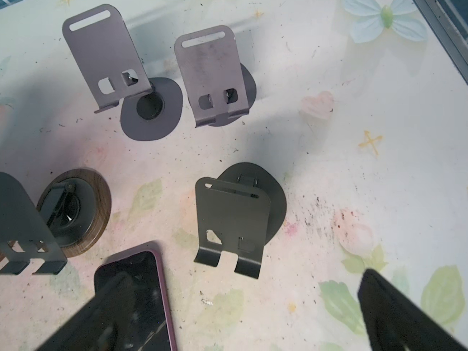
Input: Pushing it toward the image centre, which direction does the wood-based stand at <4, 219> go: right or left?
Output: right
Input: Would the part of the wood-based stand at <4, 219> survive a crop that discards the right half of the image?
Output: yes
